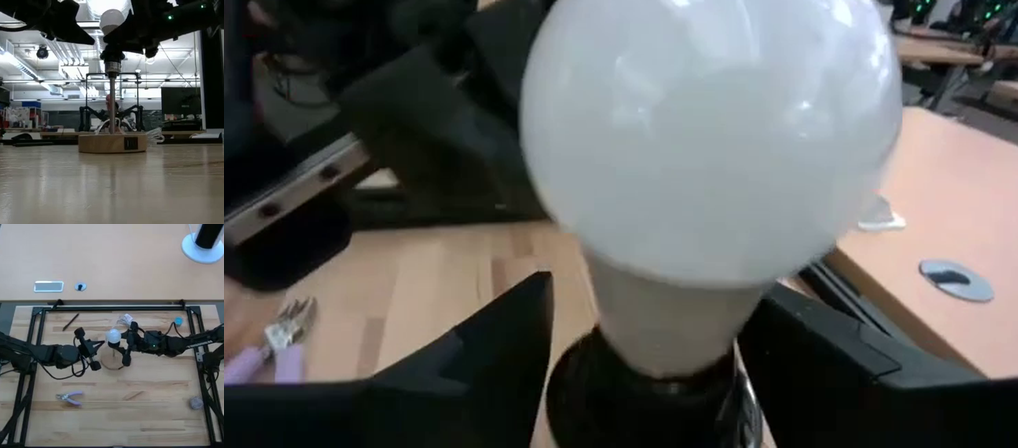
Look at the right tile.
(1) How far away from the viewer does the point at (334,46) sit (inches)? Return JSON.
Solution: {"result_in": 5.5}
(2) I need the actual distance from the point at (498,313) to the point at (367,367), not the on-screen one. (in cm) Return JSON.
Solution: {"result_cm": 32.8}
